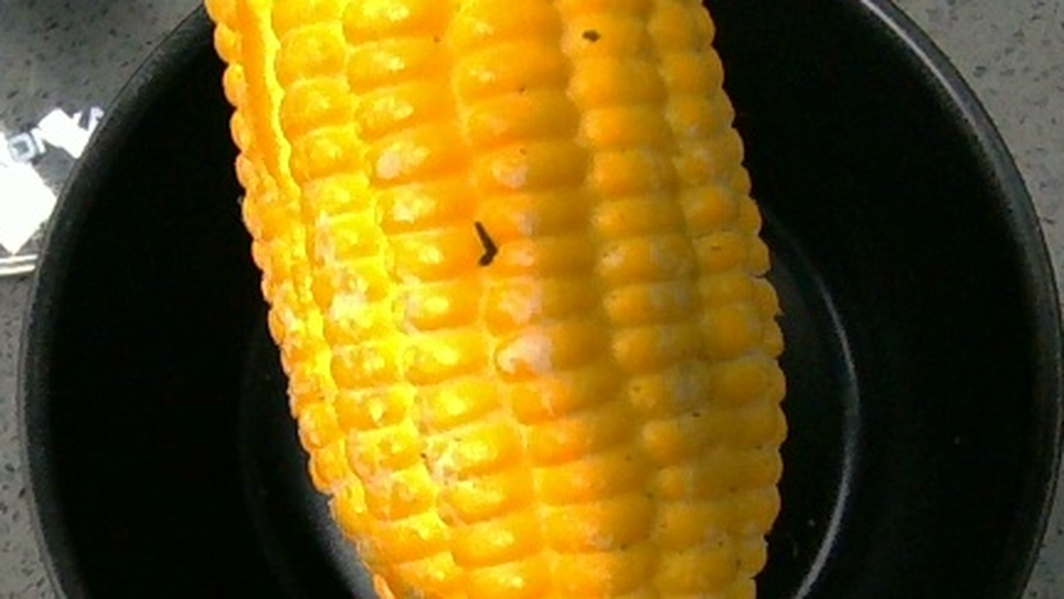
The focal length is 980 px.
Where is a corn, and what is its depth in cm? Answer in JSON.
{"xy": [503, 218], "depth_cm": 7.8}
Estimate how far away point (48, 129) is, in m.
0.27
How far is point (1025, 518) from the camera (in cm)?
14.3
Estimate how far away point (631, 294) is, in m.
0.08
